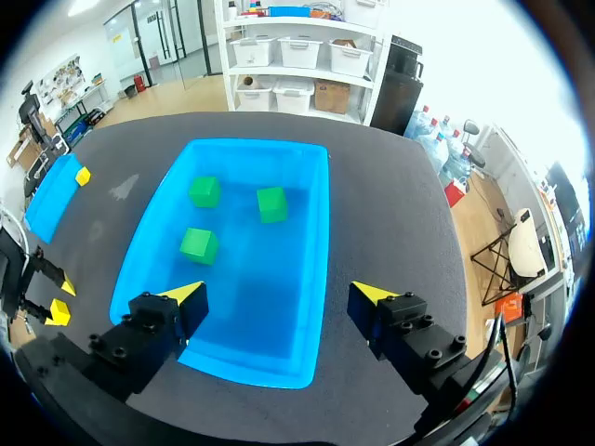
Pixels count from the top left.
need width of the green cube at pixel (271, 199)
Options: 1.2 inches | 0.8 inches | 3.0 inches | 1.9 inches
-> 1.2 inches
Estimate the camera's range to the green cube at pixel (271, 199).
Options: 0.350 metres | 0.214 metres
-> 0.214 metres
